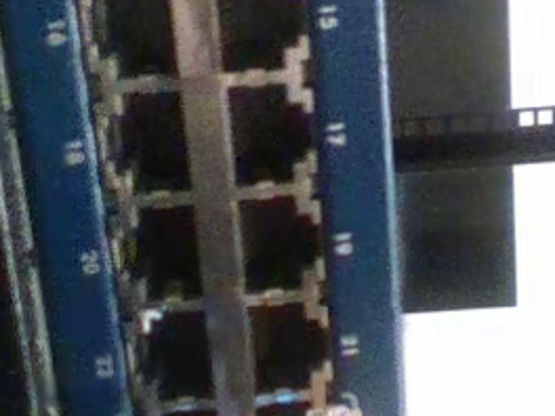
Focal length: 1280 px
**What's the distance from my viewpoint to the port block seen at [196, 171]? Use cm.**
16.1 centimeters

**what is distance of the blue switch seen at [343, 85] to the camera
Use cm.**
15.7 centimeters

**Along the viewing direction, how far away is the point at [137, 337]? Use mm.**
168 millimeters

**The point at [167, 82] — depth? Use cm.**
15.7 centimeters

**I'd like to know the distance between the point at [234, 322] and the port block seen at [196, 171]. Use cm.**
2.1 centimeters

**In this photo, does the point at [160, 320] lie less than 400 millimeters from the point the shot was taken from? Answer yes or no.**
yes

